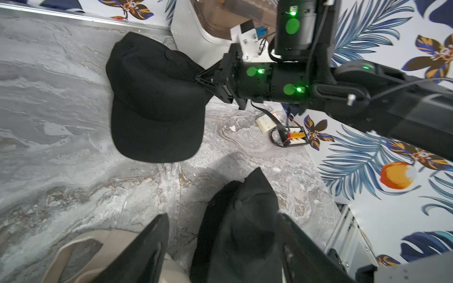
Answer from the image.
If the gripper were to line up with the black brim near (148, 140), would it shift left or right? Reply in plain English.
In the photo, the black brim is found to the left of the gripper.
In gripper-forward terms, how far away is the black brim from the tips? No need to be exact. Reply in plain English.
In the pointing direction, the distance still to close between the jaws and the black brim is 0.21 m.
